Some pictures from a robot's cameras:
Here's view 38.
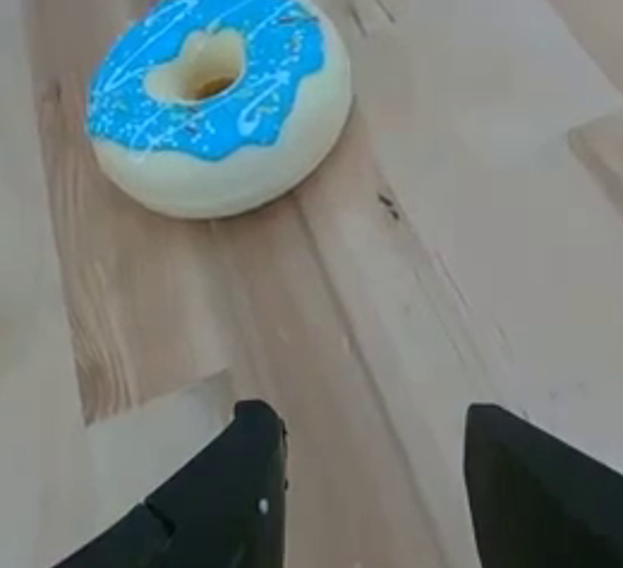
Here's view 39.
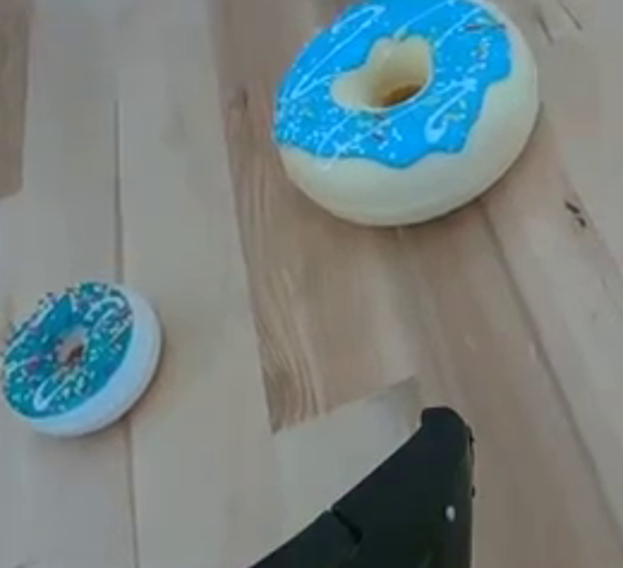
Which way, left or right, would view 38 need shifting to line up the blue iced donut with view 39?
right

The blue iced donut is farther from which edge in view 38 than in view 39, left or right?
right

